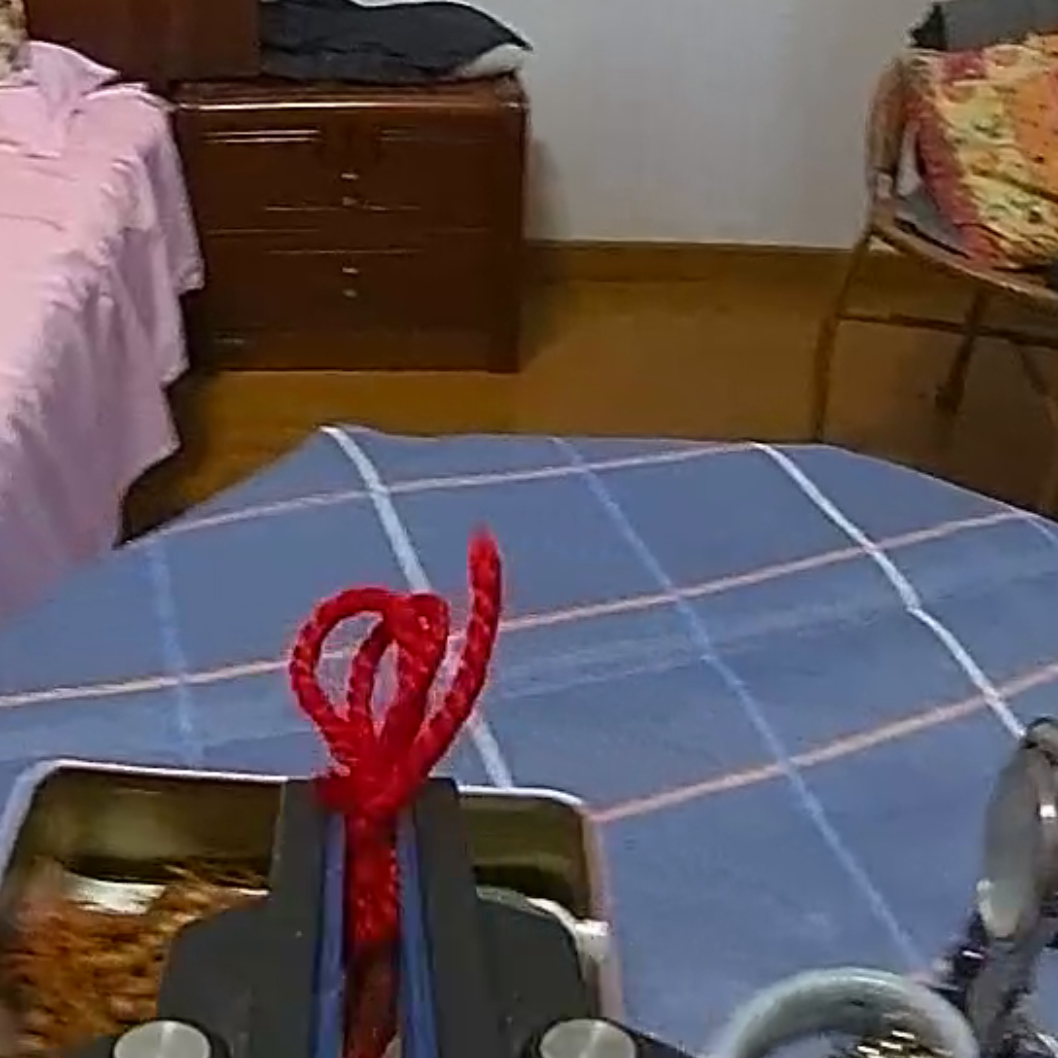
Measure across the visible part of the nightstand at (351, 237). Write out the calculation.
Real span ~ 44.4 cm
Edge pixels: (349, 86), (353, 366)
Span in the image = sqrt((353 - 349)**2 + (366 - 86)**2) = 280 px
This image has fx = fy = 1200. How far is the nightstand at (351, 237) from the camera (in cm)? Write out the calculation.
Depth = focal length * real span / span in the image = 1200 * 44.4 / 280 = 190.3 cm
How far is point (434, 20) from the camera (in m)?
1.875
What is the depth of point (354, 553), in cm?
45.3
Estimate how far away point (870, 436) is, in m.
1.737
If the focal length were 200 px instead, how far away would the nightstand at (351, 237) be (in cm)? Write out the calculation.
Depth = focal length * real span / span in the image = 200 * 44.4 / 280 = 31.7 cm
